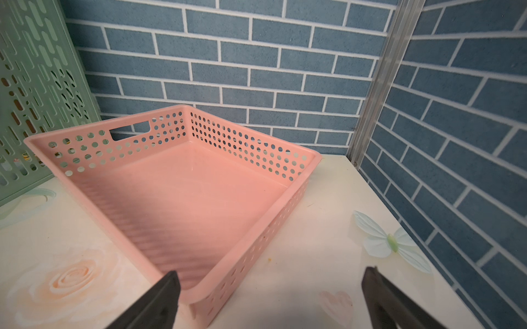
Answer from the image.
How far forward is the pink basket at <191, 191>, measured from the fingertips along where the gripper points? roughly 20.6cm
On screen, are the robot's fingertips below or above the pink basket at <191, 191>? below
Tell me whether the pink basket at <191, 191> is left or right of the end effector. left
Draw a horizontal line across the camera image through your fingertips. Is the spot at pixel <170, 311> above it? no
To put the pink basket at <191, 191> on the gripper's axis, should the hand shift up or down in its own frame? down
